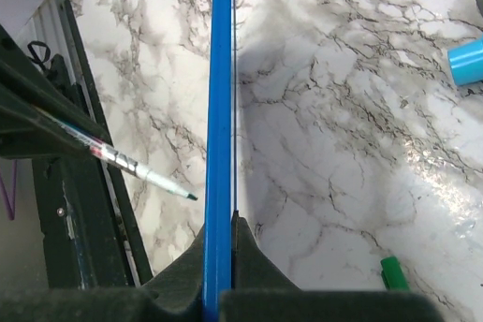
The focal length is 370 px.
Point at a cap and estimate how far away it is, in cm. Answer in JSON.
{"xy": [468, 62], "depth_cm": 23.1}
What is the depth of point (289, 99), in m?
0.33
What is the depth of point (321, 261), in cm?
27.5
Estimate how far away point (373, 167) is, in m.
0.27
